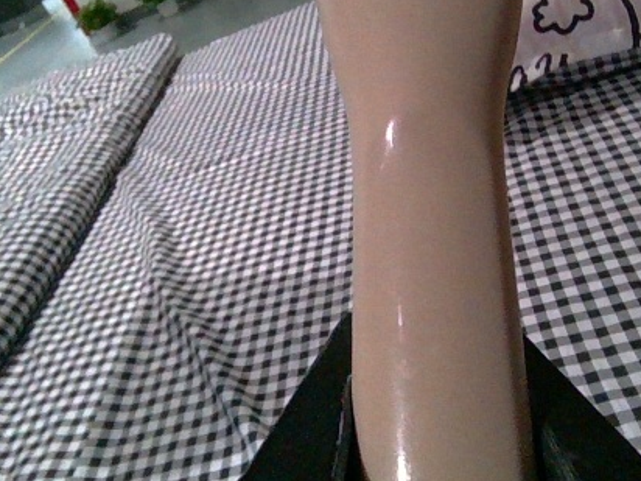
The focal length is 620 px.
closer one? the spot at pixel (83, 388) / the smooth beige handle seen at (425, 98)
Reply in plain English. The smooth beige handle seen at (425, 98) is the nearer one.
In this picture, how far from the camera is the spot at pixel (293, 405)? Reply in plain English. 8.0cm.
Ranking the spot at pixel (484, 69) and the spot at pixel (92, 150) by distance from the camera, which comes out farther? Reply in plain English. The spot at pixel (92, 150) is more distant.
Estimate depth: the spot at pixel (83, 91). Reply in plain English. The depth is 140.0cm.
camera to the spot at pixel (336, 386) distance pls
Reply in plain English. The spot at pixel (336, 386) sits about 8.4cm away.
Looking at this photo, what's the depth of the spot at pixel (276, 450)? Reply in plain English. 7.0cm.
How far apart, point to point, are the spot at pixel (92, 150) and the smooth beige handle seen at (425, 98)? Reply in plain English. Roughly 116.2cm in a straight line.
What is the true 3D distance from the spot at pixel (484, 69) to the spot at pixel (336, 386)? Reply in plain English. Estimated: 5.1cm.
